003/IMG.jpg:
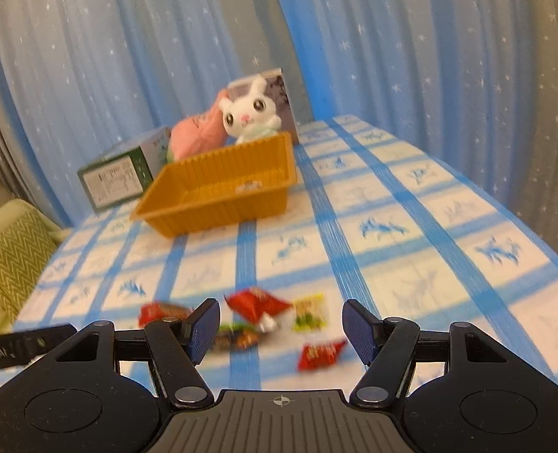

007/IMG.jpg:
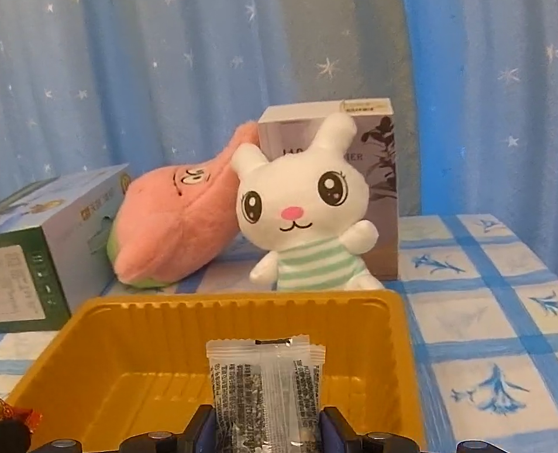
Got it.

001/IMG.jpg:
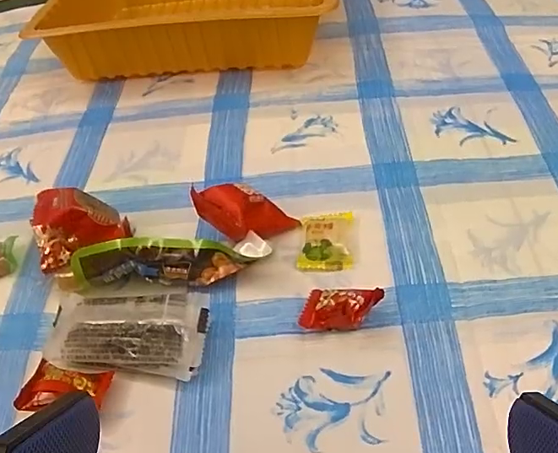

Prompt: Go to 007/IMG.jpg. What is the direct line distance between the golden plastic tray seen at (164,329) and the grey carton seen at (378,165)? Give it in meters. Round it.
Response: 0.25

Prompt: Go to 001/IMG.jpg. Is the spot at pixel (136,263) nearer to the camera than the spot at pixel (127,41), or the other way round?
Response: spot at pixel (136,263)

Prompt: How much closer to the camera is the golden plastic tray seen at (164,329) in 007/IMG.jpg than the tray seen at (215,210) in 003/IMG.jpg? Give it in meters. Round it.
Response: 0.12

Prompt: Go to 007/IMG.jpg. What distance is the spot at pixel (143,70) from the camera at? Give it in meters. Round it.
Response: 0.71

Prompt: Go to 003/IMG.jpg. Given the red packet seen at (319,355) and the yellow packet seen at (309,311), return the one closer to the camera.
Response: red packet

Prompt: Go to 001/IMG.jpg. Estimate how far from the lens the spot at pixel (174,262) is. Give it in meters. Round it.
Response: 0.35

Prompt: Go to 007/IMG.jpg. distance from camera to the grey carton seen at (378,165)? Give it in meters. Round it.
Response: 0.42

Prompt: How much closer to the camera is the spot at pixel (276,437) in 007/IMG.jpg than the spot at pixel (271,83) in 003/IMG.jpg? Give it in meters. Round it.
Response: 0.53

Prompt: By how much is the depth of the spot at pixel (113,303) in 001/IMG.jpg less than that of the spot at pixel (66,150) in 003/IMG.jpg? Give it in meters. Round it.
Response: 0.80

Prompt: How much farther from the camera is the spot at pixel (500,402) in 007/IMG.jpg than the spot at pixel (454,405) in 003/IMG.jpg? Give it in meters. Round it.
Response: 0.23

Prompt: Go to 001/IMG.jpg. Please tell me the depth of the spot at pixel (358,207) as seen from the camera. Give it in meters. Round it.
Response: 0.40

